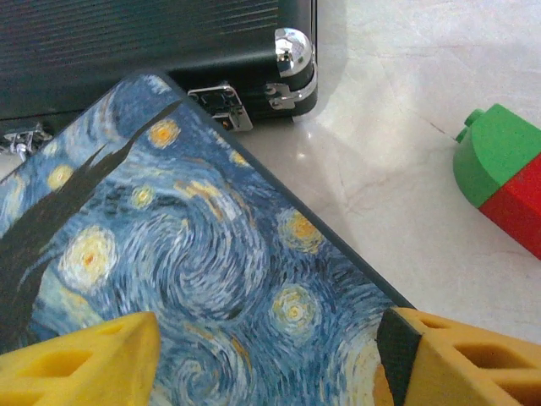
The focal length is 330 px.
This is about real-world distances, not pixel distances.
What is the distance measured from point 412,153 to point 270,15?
0.343ft

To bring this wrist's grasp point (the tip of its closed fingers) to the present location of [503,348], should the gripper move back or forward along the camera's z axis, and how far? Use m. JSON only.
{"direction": "back", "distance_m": 0.025}

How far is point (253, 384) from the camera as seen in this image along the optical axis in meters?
0.097

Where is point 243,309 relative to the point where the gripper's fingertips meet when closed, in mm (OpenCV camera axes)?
(-9, -2, 12)

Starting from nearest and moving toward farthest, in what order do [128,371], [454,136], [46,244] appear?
[128,371] < [46,244] < [454,136]

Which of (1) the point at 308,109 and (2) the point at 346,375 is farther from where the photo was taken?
(1) the point at 308,109

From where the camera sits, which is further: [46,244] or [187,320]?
[46,244]

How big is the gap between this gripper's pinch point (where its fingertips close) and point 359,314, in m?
0.026

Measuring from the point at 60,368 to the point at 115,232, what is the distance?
59 mm

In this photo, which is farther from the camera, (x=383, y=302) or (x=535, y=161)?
(x=535, y=161)

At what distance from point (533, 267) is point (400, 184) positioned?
7.1 centimetres

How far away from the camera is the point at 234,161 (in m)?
0.123

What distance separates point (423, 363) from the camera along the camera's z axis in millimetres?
71

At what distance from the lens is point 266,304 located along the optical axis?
0.103 m

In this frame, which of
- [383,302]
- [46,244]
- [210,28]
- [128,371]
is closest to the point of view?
[128,371]

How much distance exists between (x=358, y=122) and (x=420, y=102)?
37 mm

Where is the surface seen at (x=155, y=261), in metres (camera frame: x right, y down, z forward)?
(-0.039, 0.020, 0.117)

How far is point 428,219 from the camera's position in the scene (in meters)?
0.172

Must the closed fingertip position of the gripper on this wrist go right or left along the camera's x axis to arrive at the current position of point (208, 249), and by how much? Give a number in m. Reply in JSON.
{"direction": "left", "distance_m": 0.021}

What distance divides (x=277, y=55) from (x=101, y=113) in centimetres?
8.3

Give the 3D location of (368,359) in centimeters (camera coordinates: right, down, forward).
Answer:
(2.9, 4.4, 9.2)

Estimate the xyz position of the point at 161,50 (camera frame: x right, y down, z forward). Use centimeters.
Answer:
(-5.3, -7.7, 16.5)

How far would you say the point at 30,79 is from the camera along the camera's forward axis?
0.600ft

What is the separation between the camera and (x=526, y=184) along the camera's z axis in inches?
5.40

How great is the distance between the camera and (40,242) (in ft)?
0.430

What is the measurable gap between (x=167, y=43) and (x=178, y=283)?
0.121 meters

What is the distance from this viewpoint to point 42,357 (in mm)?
69
